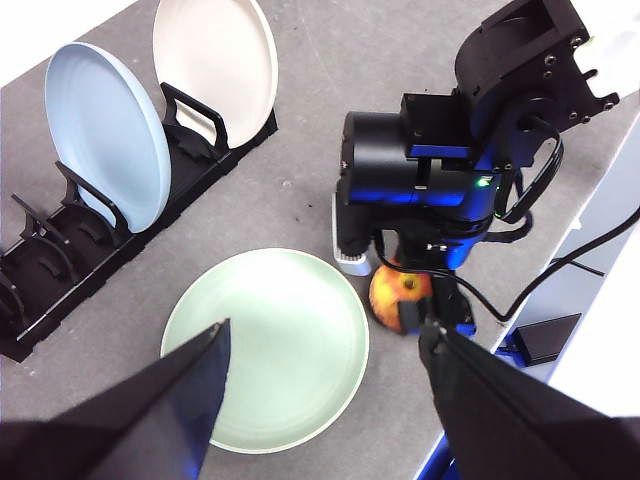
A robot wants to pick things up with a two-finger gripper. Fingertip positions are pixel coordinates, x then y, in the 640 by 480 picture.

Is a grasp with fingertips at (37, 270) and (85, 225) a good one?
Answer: Yes

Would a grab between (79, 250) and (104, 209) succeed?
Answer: No

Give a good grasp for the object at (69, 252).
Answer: [[44, 258], [74, 232]]

